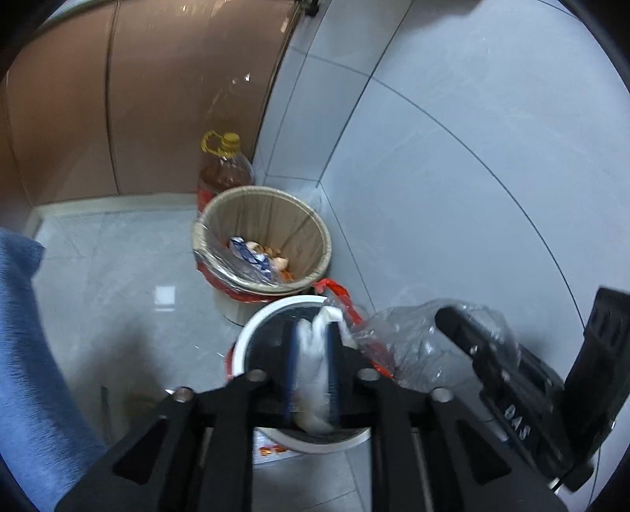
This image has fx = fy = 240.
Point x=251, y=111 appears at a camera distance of 21.4 in.
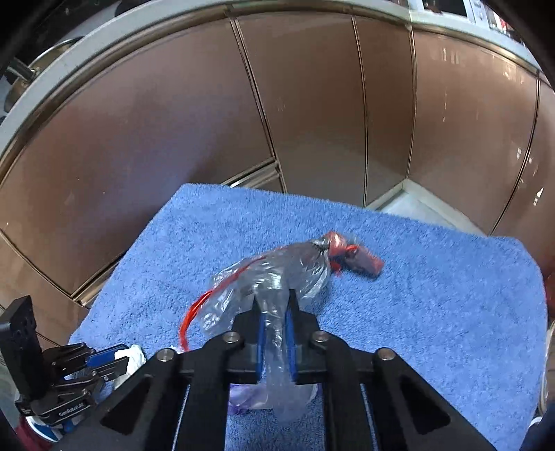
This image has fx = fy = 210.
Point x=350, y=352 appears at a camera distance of 2.7 in.
